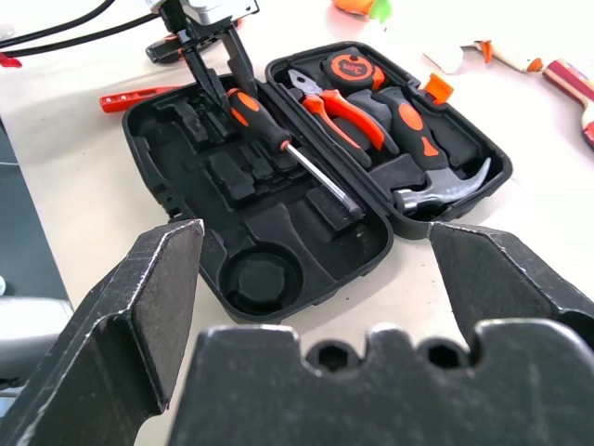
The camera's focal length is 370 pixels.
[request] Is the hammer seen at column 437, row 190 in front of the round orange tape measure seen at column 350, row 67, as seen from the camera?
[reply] yes
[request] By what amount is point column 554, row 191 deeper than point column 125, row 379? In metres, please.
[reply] 0.280 m
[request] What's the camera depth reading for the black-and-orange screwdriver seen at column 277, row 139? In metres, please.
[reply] 0.309 m
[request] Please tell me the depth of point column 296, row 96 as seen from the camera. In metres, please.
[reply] 0.356 m
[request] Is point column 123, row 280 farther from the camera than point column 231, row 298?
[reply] no
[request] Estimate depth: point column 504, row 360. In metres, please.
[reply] 0.045 m
